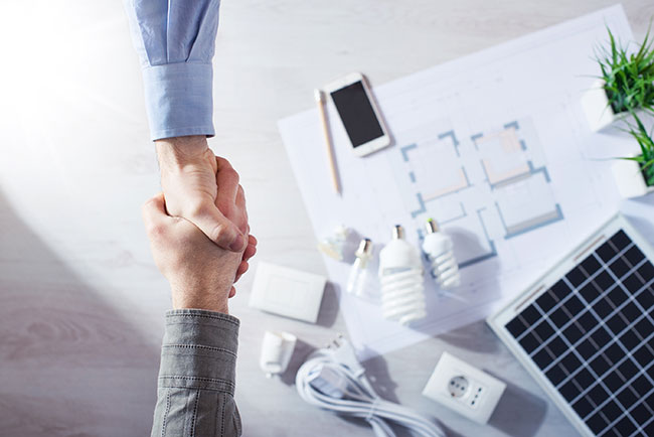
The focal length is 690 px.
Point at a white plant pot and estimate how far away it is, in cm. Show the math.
Location: (598, 107)
Endpoints: (594, 82), (602, 129)
Apparent span = sqrt((602 - 594)^2 + (129 - 82)^2) = 48 px
Actual span: about 7.5 cm
Depth = focal length * actual span / apparent span = 690 * 7.5 / 48 = 107.8 cm
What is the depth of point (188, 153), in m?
0.93
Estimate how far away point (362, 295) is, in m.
1.10
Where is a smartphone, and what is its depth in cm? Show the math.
Location: (358, 114)
Endpoints: (342, 78), (375, 151)
Apparent span = sqrt((375 - 342)^2 + (151 - 78)^2) = 80 px
Actual span: about 12.9 cm
Depth = focal length * actual span / apparent span = 690 * 12.9 / 80 = 111.3 cm
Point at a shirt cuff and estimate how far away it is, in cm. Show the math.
Location: (199, 350)
Endpoints: (194, 388), (204, 310)
Apparent span = sqrt((204 - 194)^2 + (388 - 310)^2) = 79 px
Actual span: about 9.6 cm
Depth = focal length * actual span / apparent span = 690 * 9.6 / 79 = 83.8 cm
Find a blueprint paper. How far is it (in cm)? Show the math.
Location: (472, 172)
Endpoints: (330, 278), (629, 39)
Apparent span = sqrt((629 - 330)^2 + (278 - 39)^2) = 383 px
Actual span: about 60.9 cm
Depth = focal length * actual span / apparent span = 690 * 60.9 / 383 = 109.7 cm
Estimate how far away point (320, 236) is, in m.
1.11
